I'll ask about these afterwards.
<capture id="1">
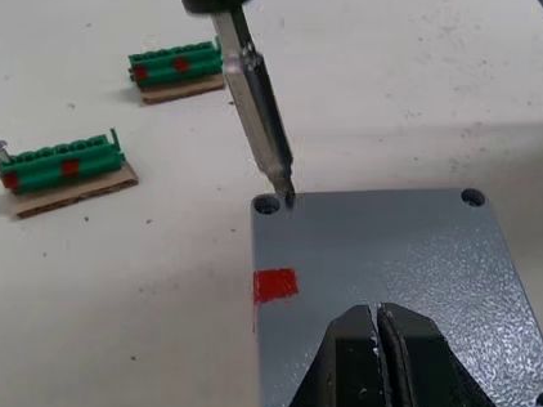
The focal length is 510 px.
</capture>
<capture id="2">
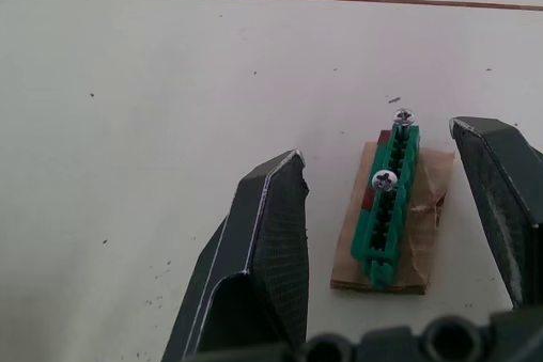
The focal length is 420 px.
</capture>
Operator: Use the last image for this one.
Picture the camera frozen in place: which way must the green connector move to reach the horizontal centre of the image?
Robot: left
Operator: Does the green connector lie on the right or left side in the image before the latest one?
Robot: left
